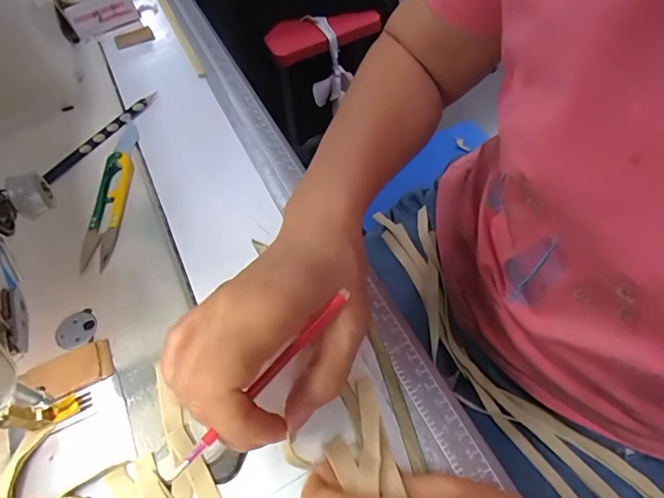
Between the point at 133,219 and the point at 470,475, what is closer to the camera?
the point at 470,475

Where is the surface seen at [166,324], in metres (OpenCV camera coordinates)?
(-0.105, 0.048, 0.282)

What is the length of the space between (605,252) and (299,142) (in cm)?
107.1

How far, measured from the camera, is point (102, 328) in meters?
0.281

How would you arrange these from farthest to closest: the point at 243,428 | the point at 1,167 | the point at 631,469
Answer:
the point at 1,167, the point at 631,469, the point at 243,428

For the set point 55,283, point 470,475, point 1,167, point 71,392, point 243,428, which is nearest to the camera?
point 243,428

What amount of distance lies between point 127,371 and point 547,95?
27.9 cm

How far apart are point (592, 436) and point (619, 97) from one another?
0.910 feet

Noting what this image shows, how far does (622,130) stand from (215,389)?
203 mm

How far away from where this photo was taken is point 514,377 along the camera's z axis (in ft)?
1.196

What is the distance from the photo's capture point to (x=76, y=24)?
0.444 meters

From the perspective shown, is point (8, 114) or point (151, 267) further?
point (8, 114)

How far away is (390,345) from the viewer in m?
0.269

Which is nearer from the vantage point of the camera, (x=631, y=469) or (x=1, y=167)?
(x=631, y=469)

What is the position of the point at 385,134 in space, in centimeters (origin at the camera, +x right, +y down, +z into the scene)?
(3.6, -7.9, 30.4)

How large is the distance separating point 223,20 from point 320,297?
0.787 m

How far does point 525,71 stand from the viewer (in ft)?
0.807

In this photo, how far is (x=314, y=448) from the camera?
23.6cm

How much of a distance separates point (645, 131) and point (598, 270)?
0.296ft

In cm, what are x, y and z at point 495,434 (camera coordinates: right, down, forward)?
(14.0, 15.9, 37.9)

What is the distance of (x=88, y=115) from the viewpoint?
42.2cm

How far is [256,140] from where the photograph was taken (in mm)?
371

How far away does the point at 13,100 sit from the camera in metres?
0.352
